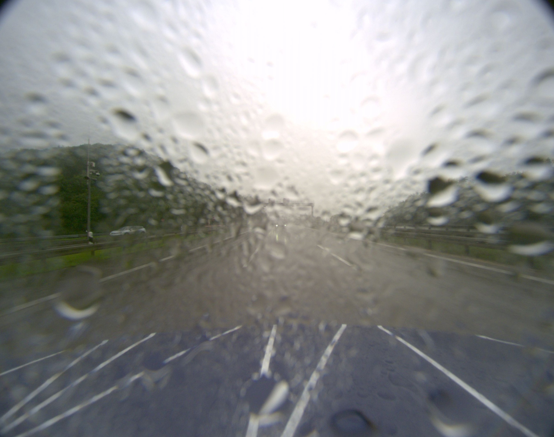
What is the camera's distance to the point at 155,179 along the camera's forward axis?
78.0 m

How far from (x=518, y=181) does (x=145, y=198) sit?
337 ft

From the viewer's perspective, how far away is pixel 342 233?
929 inches

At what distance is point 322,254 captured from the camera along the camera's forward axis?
385 inches

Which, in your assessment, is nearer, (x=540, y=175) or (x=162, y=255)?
(x=162, y=255)

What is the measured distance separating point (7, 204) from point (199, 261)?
288ft

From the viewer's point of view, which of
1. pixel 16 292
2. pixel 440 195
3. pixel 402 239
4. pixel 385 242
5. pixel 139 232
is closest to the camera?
pixel 16 292

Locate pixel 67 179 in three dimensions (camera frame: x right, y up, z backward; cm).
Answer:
(-7237, 1355, -7023)

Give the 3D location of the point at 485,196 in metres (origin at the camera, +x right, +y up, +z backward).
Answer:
(41.91, 4.49, -41.38)

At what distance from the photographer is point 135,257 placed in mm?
10824

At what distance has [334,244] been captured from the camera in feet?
43.2

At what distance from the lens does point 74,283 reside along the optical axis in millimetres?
5967

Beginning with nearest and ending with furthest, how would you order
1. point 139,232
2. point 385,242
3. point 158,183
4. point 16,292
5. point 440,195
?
point 16,292
point 385,242
point 139,232
point 440,195
point 158,183

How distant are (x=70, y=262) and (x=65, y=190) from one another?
86035 mm

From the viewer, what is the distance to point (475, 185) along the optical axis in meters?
48.8

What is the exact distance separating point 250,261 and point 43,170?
9462 centimetres

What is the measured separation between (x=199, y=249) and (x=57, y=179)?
8842cm

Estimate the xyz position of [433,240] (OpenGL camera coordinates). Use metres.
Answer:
(7.25, -1.04, -9.48)

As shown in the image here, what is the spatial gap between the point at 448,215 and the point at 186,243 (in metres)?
57.9

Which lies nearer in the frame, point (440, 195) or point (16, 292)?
point (16, 292)

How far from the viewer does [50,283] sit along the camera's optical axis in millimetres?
6009

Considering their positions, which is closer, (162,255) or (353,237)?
(162,255)

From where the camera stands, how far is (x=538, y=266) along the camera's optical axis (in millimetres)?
6293
